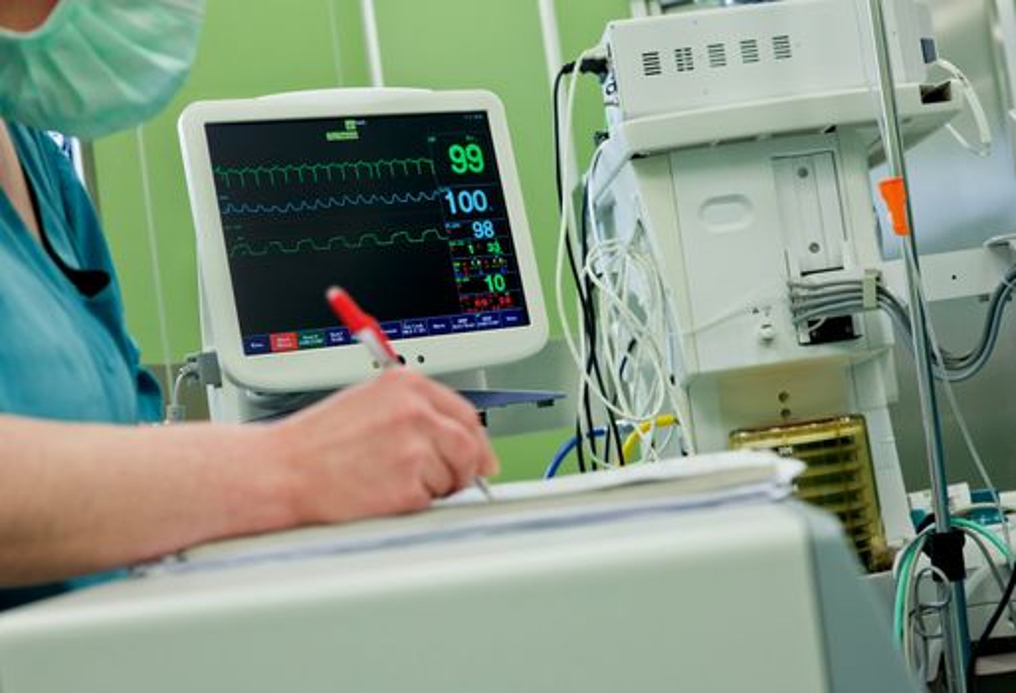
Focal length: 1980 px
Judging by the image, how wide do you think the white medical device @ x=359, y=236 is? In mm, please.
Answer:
345 millimeters
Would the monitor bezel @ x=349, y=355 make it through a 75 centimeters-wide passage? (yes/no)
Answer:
Yes
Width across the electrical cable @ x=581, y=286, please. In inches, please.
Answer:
0.4 inches
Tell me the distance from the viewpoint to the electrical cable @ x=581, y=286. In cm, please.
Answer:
211.6 centimeters
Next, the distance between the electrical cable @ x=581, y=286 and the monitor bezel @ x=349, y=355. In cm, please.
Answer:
27.4 centimeters
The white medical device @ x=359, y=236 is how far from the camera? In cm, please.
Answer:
204.2 centimeters
